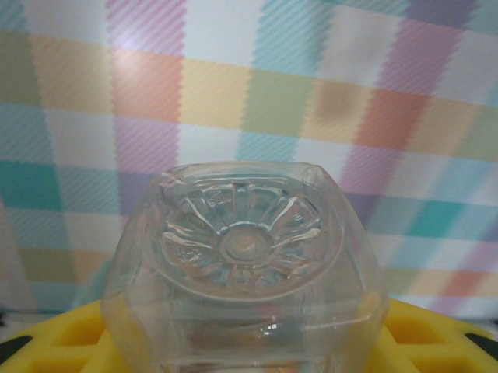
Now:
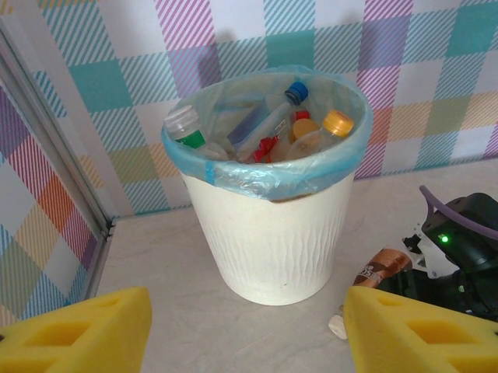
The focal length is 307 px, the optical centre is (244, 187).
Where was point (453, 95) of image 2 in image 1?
[403, 269]
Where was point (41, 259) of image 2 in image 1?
out of view
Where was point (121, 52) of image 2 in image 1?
[63, 161]
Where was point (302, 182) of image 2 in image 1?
out of view
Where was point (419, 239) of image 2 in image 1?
out of view
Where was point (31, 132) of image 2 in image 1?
out of view
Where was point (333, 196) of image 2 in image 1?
out of view
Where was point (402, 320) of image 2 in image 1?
on the gripper
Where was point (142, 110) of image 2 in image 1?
[73, 218]
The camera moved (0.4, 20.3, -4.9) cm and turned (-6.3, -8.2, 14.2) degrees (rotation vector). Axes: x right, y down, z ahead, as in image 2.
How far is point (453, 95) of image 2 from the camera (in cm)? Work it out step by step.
Match in image 1: (403, 269)
Lens distortion: small
Without the rotation = (403, 269) rotated by (6.3, 8.2, -14.2) degrees = (473, 190)
Disparity in y = 190 - 95 = 95 px
Pixels from centre = 190 - 187 = 3 px
Depth = (focal length * move down - pixels from centre * move ahead) / disparity = (307 * 20.3 - 3 * (-4.9)) / 95 = (6232.1 - (-14.7)) / 95 = 6246.8 / 95 = 65.8 cm
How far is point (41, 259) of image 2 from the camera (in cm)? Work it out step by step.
Match in image 1: out of view, so can't triangulate
Depth by eye: about 52.0 cm
